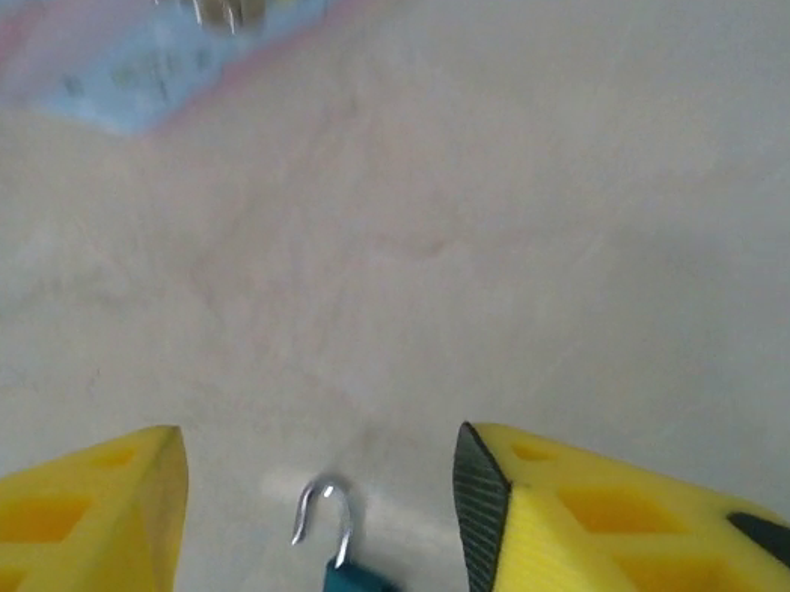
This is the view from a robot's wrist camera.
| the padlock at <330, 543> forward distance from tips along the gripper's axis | 61 mm |
